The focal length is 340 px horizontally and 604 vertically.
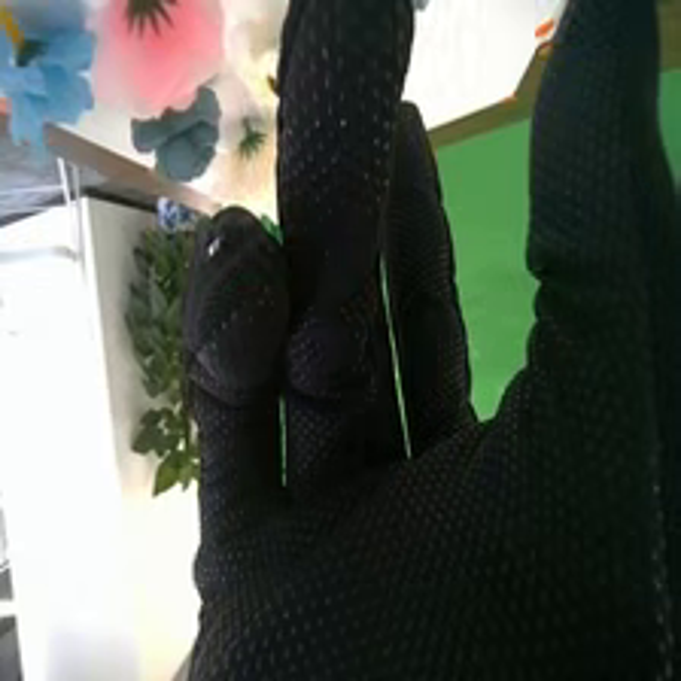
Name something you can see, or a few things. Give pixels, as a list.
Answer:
- pink flower [153, 53]
- blue flower [47, 68]

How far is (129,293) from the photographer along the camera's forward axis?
8.156ft

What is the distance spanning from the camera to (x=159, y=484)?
101.72 inches

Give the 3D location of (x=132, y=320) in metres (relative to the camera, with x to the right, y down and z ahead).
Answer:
(-1.532, -0.069, 2.471)

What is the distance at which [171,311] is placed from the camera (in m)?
2.462

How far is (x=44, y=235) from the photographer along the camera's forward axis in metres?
2.322

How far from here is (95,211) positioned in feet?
7.553

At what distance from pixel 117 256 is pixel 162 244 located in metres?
0.315

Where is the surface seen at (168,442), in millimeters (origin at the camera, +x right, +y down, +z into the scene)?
(-1342, 451, 2621)

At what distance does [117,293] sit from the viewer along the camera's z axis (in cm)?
240.9

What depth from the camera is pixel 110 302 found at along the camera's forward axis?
2.370 m

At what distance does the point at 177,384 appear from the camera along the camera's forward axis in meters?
2.523
